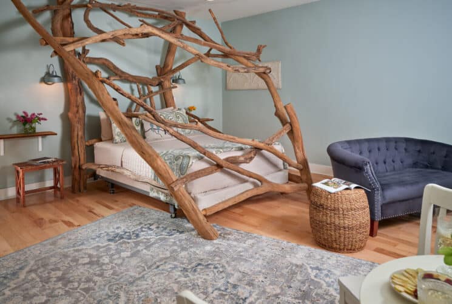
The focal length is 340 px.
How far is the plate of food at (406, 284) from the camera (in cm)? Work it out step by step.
Opposite edges: (415, 268), (415, 303)
Real span: about 11.0 cm
Span in the image = 303 - 268 = 35 px
Depth = focal length * real span / span in the image = 340 * 11.0 / 35 = 106.9 cm
